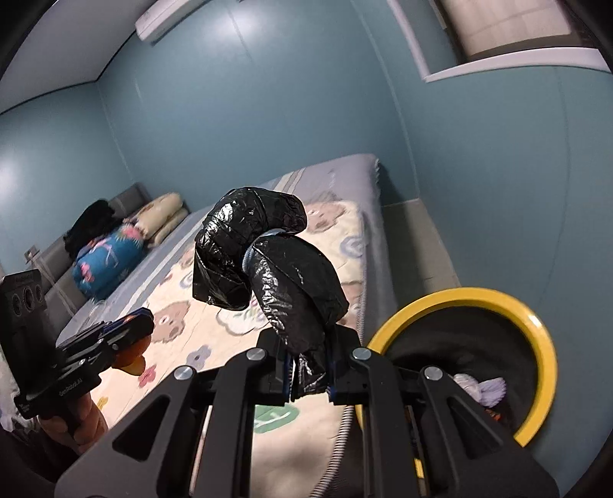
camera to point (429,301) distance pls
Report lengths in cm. 32 cm.
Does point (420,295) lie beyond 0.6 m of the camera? Yep.
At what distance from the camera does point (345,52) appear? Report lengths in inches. 46 in.
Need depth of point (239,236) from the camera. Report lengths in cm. 12 cm.
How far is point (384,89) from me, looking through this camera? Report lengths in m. 1.28 m.
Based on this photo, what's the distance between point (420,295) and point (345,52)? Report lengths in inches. 62 in.
